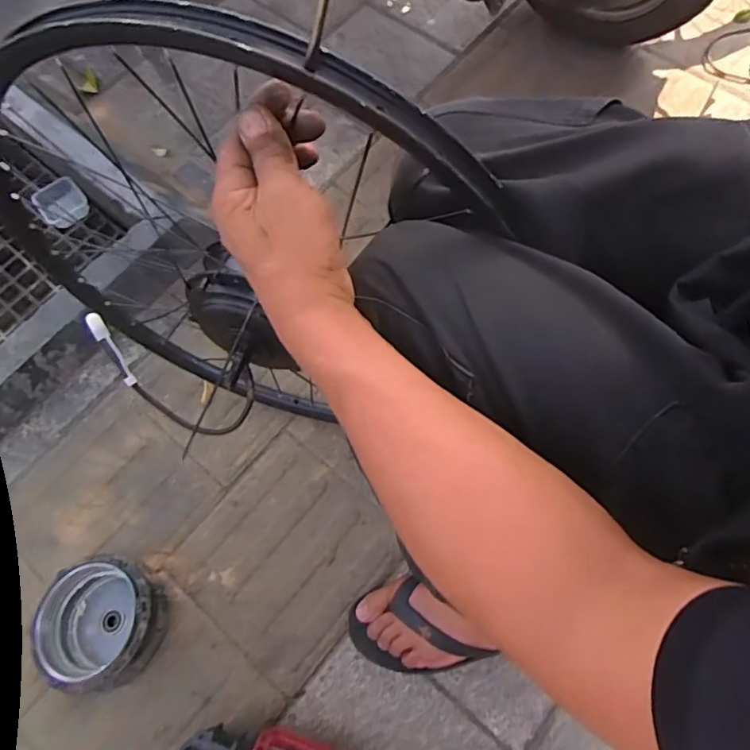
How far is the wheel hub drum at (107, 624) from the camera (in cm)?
68.3
